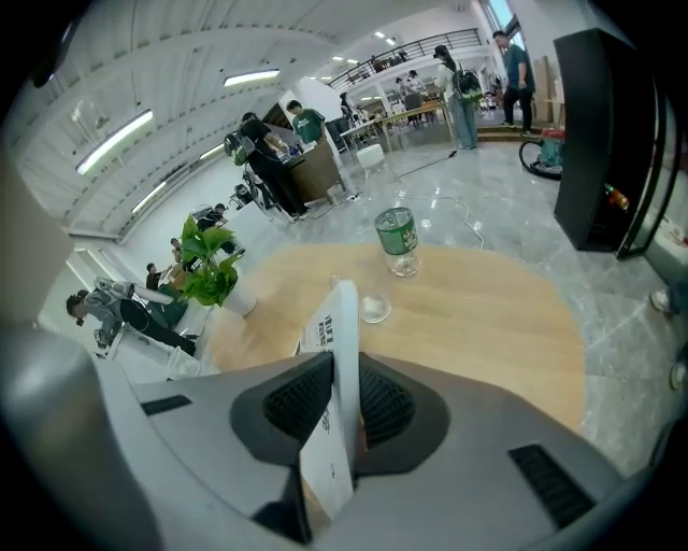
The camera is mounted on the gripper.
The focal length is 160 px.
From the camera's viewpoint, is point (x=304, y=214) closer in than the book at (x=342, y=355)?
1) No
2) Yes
1) No
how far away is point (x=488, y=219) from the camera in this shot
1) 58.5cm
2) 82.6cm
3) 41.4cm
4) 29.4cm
2) 82.6cm
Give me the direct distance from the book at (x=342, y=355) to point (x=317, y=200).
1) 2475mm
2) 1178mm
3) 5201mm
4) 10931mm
1) 2475mm
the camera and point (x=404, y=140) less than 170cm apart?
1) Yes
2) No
2) No
